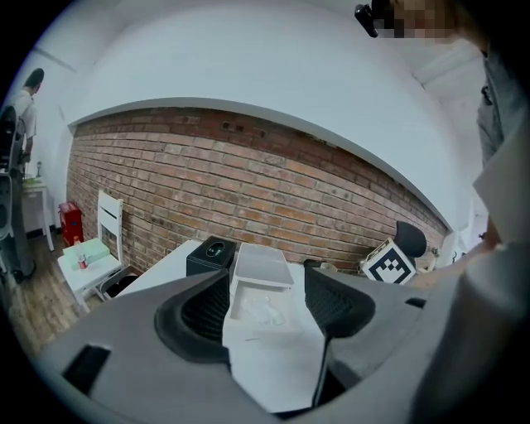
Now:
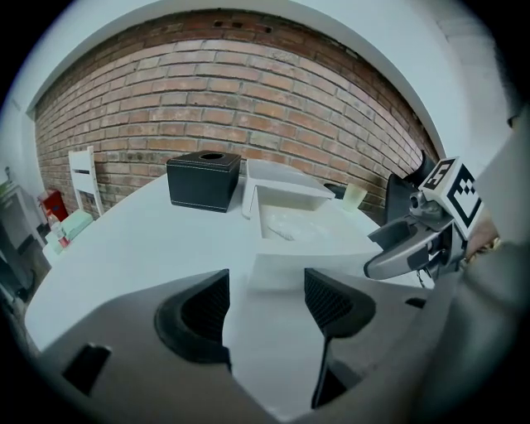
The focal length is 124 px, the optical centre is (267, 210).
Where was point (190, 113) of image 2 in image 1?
[203, 202]
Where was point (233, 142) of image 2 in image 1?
[233, 227]
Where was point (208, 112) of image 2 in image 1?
[216, 203]
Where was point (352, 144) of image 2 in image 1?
[330, 225]
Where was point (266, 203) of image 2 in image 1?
[246, 286]
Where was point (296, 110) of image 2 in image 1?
[281, 205]
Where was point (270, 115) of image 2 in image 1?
[261, 209]
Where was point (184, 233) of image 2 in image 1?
hidden
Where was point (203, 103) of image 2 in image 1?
[213, 196]
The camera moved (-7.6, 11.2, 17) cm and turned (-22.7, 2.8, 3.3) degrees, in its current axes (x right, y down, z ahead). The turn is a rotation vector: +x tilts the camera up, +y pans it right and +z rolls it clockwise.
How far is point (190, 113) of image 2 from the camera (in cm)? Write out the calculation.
In image 1: (203, 202)
Lens distortion: too large to triangulate
Depth by eye ~ 34.3 cm
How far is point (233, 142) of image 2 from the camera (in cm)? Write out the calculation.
In image 1: (233, 227)
Lens distortion: too large to triangulate
Depth by eye ~ 42.2 cm
